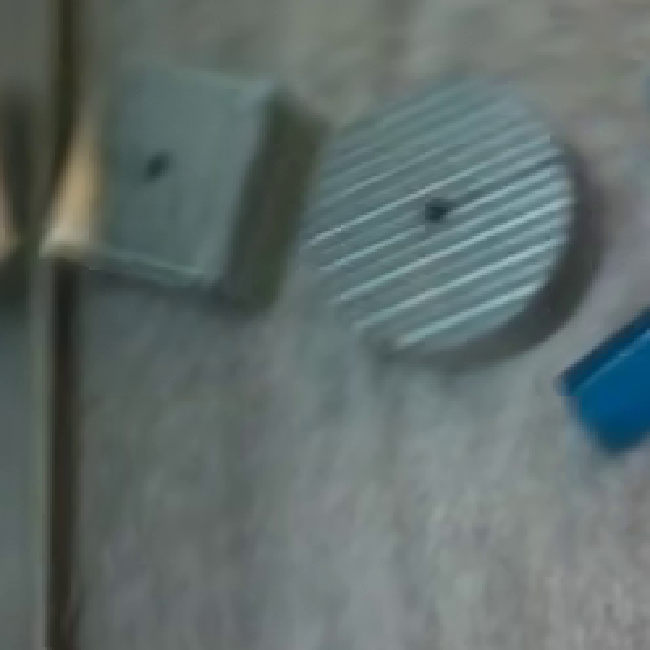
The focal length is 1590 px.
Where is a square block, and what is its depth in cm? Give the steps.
Position in the image: (182, 184)
Endpoints: (156, 285), (219, 71)
Size in the image = √((219 - 156)² + (285 - 71)²) = 223 px
Physical size ≈ 4.1 cm
Depth = focal length · physical size / size in the image = 1590 · 4.1 / 223 = 29.2 cm
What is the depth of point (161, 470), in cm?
31.7
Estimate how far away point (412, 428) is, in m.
0.296
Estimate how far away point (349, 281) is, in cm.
27.6
